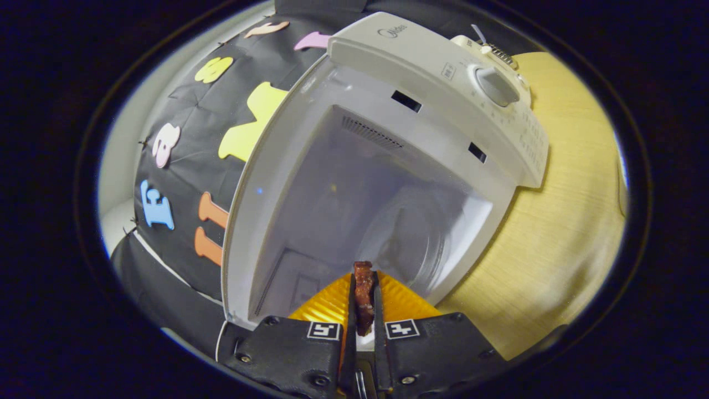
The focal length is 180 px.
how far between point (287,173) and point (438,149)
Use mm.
It's about 105 mm.

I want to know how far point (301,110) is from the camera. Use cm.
Approximately 8.3 cm.

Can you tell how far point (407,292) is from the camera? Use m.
Around 0.105 m.

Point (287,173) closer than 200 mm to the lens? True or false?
True.

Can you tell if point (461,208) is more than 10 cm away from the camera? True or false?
True.

